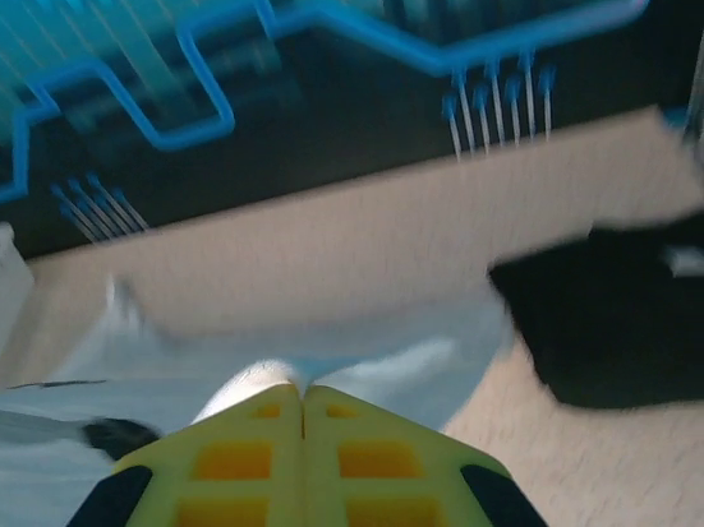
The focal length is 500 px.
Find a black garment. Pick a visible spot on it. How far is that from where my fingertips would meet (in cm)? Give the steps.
Where the fingertips would meet: pixel (304, 411), depth: about 9.3 cm
Black garment: pixel (608, 323), depth: about 40.2 cm
Ahead = object depth - fingertip depth = 40.2 - 9.3 = 30.9 cm
Right of the fingertips: about 25.2 cm
Down from the fingertips: about 4.5 cm
Straight-line distance = sqrt(ahead^2 + right^2 + down^2) = sqrt(30.9^2 + 25.2^2 + 4.5^2) = 40.1 cm
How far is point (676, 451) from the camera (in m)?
0.378
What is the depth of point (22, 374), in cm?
71.9
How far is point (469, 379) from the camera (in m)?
0.472
